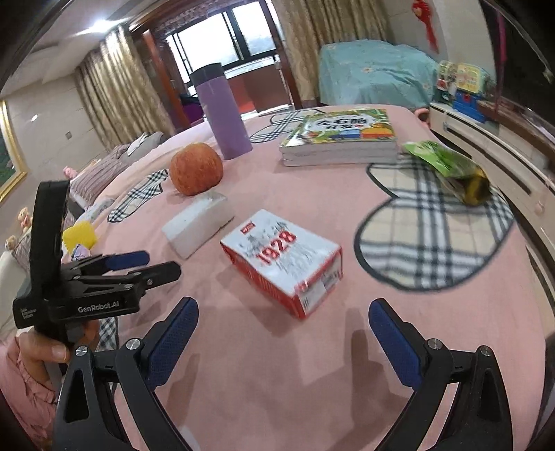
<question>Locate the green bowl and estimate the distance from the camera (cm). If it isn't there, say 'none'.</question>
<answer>none</answer>
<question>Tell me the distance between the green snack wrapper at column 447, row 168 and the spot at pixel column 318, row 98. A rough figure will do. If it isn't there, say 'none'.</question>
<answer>about 219 cm</answer>
